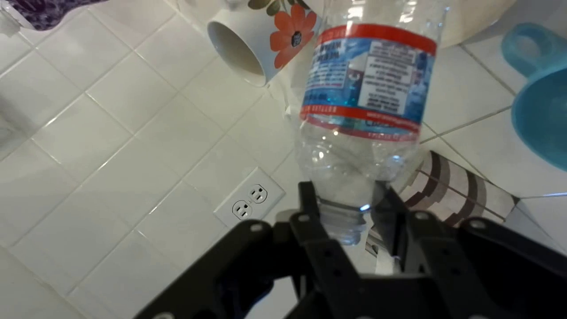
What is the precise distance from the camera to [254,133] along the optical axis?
588 millimetres

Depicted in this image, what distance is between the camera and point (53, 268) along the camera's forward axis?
497 mm

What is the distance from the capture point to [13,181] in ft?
1.667

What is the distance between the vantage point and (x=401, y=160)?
0.144 m

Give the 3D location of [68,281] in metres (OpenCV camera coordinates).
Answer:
(-0.332, 0.183, 0.497)

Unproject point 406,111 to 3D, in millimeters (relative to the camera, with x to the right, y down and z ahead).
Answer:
(51, -21, 136)

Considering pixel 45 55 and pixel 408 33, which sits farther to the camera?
pixel 45 55

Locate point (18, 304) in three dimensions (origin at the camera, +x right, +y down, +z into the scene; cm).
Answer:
(-39.7, 21.1, 48.3)

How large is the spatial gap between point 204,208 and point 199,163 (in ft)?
0.255

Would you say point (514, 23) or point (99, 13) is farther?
point (99, 13)

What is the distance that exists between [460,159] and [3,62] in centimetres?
70.8

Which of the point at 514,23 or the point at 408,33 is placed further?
the point at 514,23

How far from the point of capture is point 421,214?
0.128 m

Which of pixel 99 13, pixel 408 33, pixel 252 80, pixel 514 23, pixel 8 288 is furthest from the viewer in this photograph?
pixel 99 13

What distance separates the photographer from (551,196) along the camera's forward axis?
0.321 meters

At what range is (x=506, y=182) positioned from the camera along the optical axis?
13.84 inches

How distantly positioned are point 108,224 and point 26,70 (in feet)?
0.967

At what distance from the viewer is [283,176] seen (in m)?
0.581

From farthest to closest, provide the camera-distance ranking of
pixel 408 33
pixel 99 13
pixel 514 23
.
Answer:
1. pixel 99 13
2. pixel 514 23
3. pixel 408 33

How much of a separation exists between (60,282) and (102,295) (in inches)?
2.55

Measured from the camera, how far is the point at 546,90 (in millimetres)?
212

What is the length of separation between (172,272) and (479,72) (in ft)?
1.610

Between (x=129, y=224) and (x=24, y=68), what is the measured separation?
0.317 m
